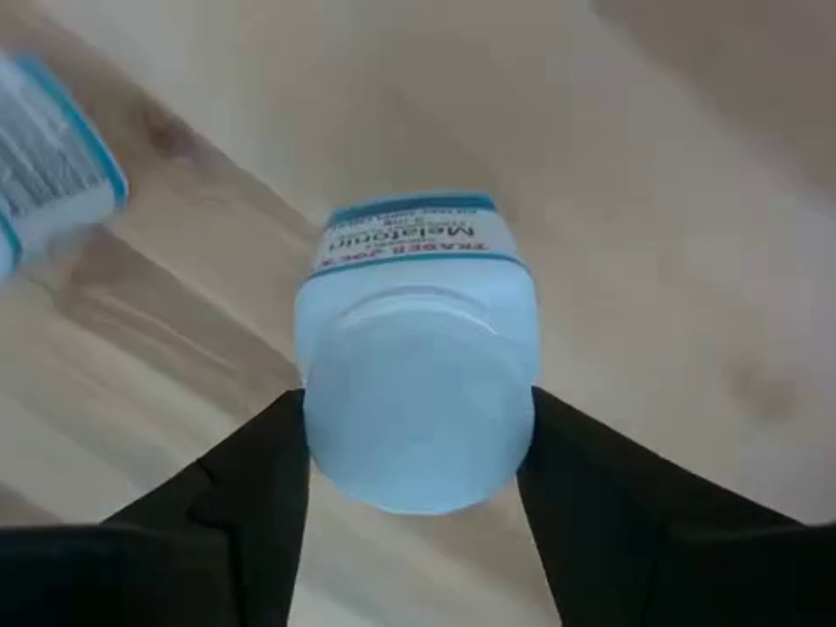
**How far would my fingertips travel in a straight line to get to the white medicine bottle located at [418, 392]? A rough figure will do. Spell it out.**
One inch

